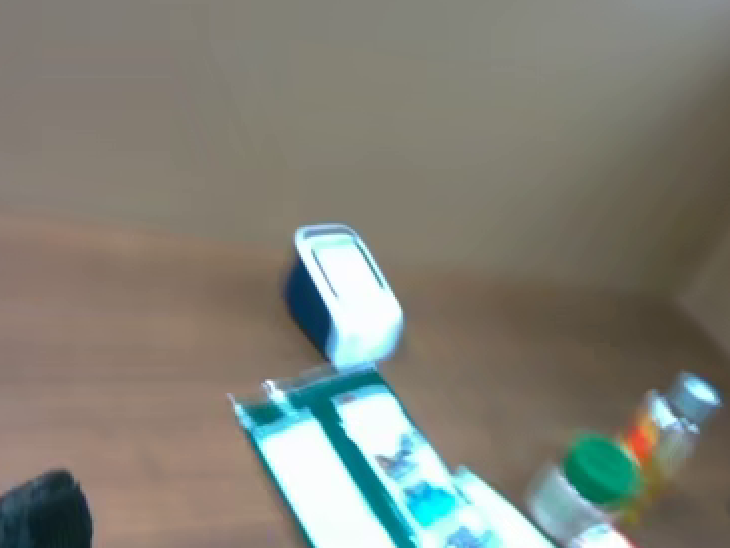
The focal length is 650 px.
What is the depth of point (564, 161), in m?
0.879
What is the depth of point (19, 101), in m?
0.595
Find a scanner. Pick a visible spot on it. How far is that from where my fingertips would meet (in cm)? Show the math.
Where the fingertips would meet: at (422, 506), depth ≈ 9.5 cm
Scanner: at (343, 292), depth ≈ 63.6 cm
Forward = object depth − fingertip depth = 63.6 − 9.5 = 54.1 cm
Right of the fingertips ≈ -8.2 cm
Down from the fingertips ≈ -1.7 cm
Total distance = √(forward² + right² + down²) = √(54.1² + (-8.2)² + (-1.7)²) = 54.7 cm
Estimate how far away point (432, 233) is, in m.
0.877
